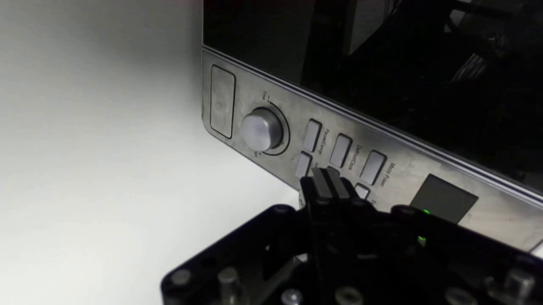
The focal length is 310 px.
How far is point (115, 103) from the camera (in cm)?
22.4
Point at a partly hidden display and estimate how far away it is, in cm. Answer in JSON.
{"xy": [443, 196], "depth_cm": 16.4}
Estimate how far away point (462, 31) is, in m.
0.134
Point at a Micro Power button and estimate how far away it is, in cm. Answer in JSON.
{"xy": [373, 167], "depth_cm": 18.4}
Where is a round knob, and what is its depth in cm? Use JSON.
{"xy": [261, 130], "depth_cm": 22.1}
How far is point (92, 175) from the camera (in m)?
0.237
